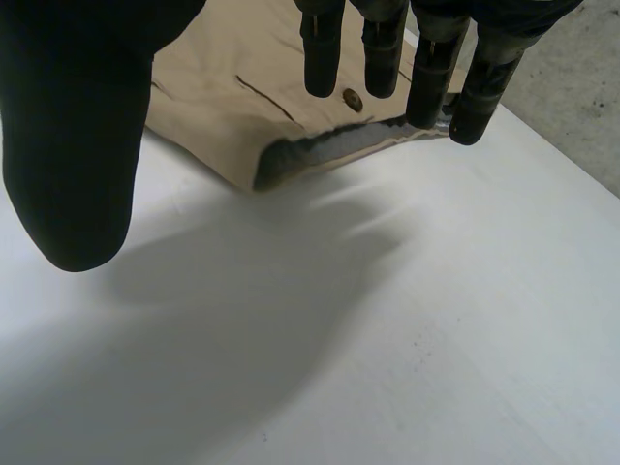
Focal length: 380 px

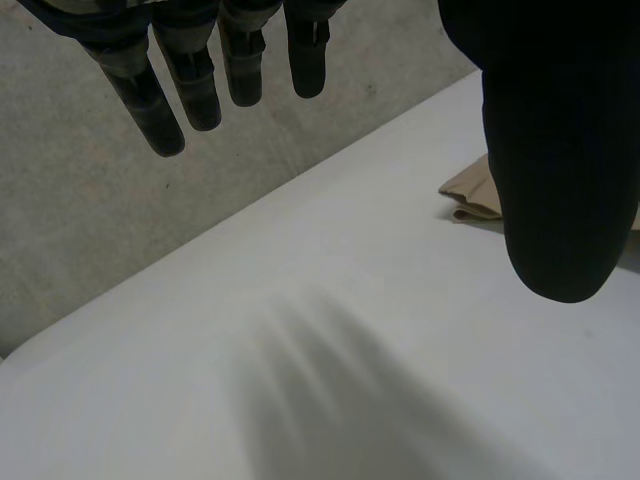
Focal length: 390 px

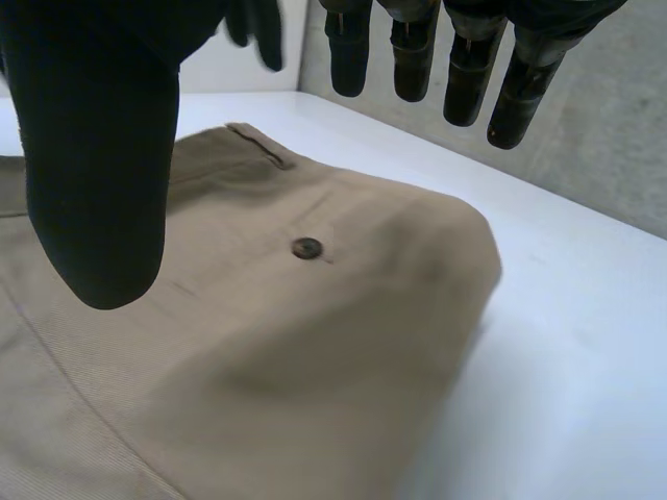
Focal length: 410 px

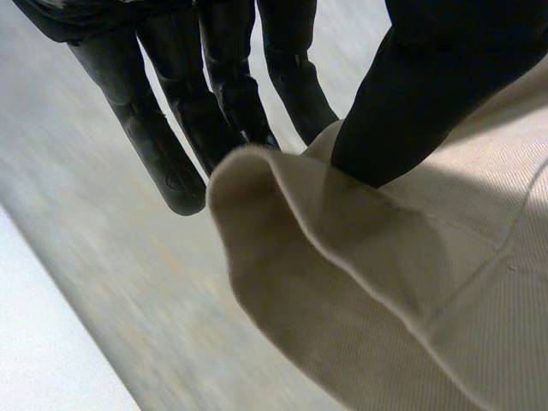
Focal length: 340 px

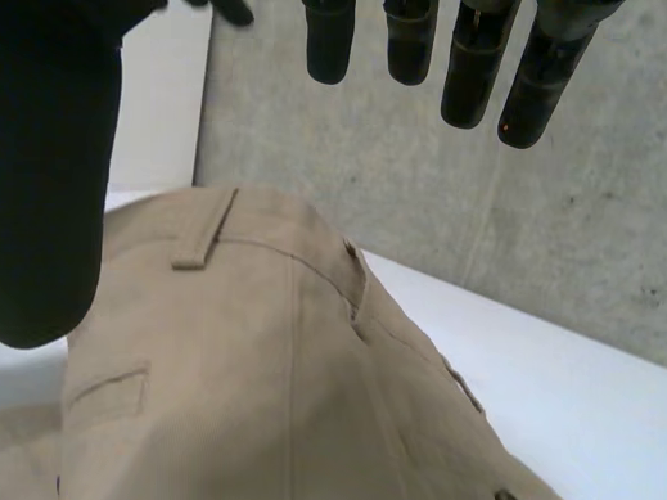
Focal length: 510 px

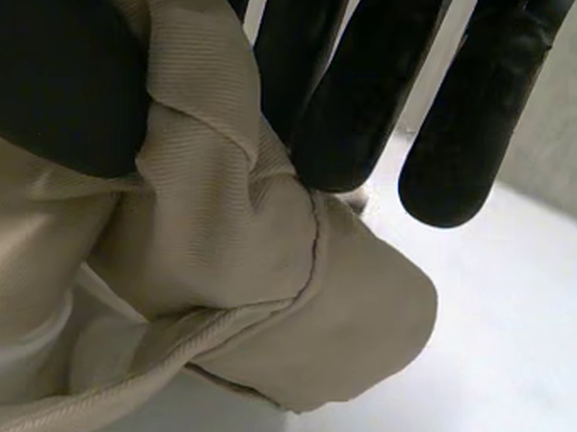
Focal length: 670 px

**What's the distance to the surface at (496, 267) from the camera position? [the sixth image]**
0.515 meters.

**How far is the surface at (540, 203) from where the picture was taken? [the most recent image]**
0.640 meters.

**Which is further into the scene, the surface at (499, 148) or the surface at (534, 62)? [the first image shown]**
The surface at (534, 62).

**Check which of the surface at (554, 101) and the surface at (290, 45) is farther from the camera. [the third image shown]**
The surface at (290, 45).

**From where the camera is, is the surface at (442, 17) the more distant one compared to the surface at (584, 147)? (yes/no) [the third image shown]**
Yes.

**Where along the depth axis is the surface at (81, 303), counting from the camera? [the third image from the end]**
0.722 meters.

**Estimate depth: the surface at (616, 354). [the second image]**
0.254 meters.

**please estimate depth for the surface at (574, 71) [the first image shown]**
0.546 meters.

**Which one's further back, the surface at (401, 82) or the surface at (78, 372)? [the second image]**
The surface at (401, 82).

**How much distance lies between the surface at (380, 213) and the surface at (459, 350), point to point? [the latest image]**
0.137 meters.

